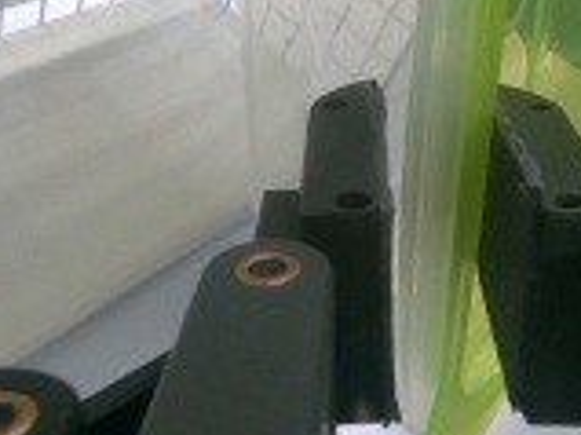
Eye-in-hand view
<question>How far does point (122, 42) lie from the point of view of this shot? (Unit: cm) Just the number.</question>
<answer>46.3</answer>
<question>I want to know how far point (158, 338) is from the camera. (Unit: cm) Just the number.</question>
<answer>36.0</answer>
<question>In this picture, how far from the camera is point (297, 261)? (Unit: cm) Just the number.</question>
<answer>7.7</answer>
<question>What is the true 3D distance from point (158, 338) to point (52, 118)? (Unit: cm) Just the number.</question>
<answer>12.9</answer>
<question>What's the distance from my viewpoint to point (137, 294)? (Unit: cm) Just the number.</question>
<answer>37.0</answer>
<question>Would you say point (60, 140) sits under 30cm away from the camera?</question>
<answer>nope</answer>
